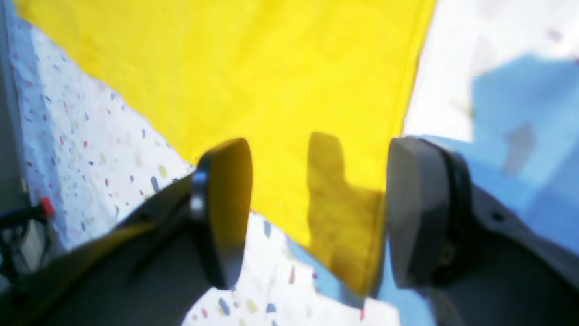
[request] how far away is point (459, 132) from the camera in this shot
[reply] About 10.8cm.
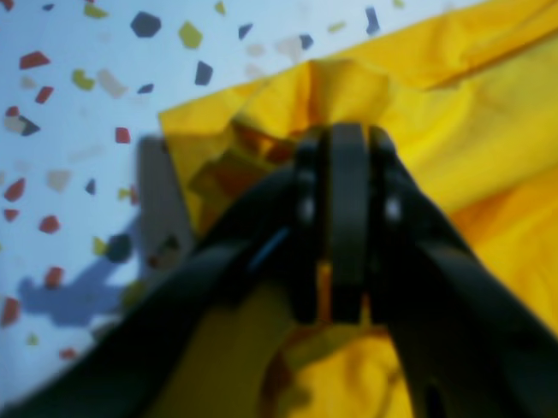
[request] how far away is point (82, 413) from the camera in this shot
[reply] About 5.5cm.
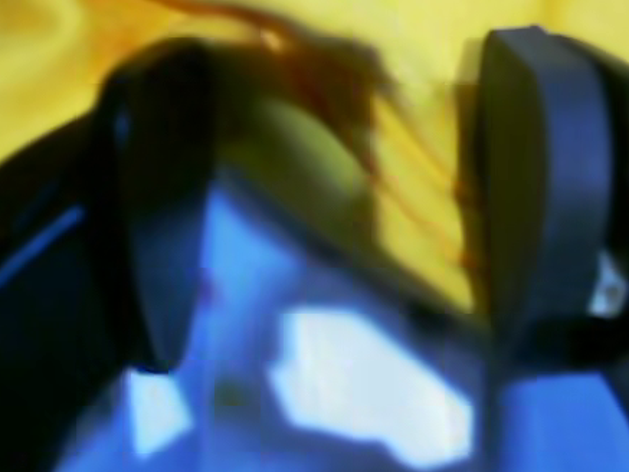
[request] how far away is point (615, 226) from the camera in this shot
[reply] About 8.2cm.
